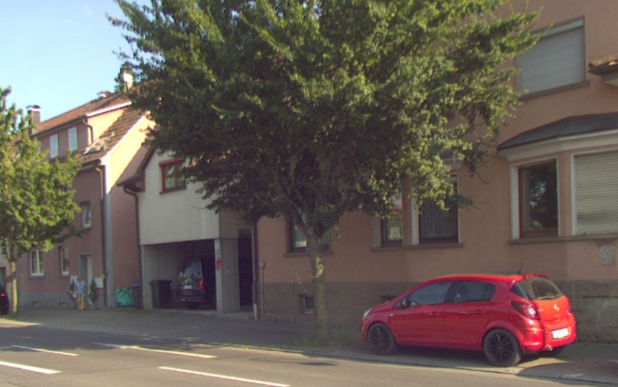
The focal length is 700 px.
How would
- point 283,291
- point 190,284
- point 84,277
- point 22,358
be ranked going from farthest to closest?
point 84,277, point 190,284, point 283,291, point 22,358

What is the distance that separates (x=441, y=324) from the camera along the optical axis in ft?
39.3

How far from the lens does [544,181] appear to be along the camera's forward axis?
17026 millimetres

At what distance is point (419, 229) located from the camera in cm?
1662

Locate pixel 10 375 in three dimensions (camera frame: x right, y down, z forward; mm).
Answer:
(-5016, 2954, 11213)

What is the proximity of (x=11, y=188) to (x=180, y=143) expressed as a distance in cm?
1379

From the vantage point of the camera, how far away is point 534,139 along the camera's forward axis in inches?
574

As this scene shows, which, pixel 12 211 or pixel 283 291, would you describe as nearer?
pixel 283 291

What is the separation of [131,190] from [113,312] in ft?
18.1

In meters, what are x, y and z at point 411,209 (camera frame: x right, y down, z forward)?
(2.39, 0.41, 16.60)

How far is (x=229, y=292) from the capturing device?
22518mm

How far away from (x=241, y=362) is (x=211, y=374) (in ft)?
7.48

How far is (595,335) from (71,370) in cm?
977

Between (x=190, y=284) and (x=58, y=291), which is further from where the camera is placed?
(x=58, y=291)

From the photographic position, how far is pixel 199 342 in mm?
17541

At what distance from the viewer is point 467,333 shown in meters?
11.6

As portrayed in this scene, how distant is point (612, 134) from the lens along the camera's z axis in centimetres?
1336

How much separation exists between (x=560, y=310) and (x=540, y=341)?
739mm

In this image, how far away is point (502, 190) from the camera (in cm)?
1521

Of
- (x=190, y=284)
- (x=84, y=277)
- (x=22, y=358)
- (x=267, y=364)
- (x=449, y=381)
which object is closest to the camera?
(x=449, y=381)

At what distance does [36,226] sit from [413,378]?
64.9 feet

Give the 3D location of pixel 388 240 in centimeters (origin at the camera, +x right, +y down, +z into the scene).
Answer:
(202, 117, 1799)

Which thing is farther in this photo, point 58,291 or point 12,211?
point 58,291
